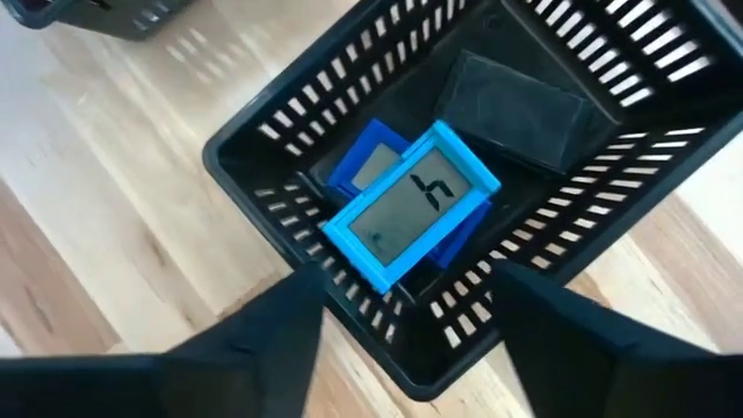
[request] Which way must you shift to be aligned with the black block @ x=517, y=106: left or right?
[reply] right
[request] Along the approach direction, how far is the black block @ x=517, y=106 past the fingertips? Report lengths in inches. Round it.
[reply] 3 in
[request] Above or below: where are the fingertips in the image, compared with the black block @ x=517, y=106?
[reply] below
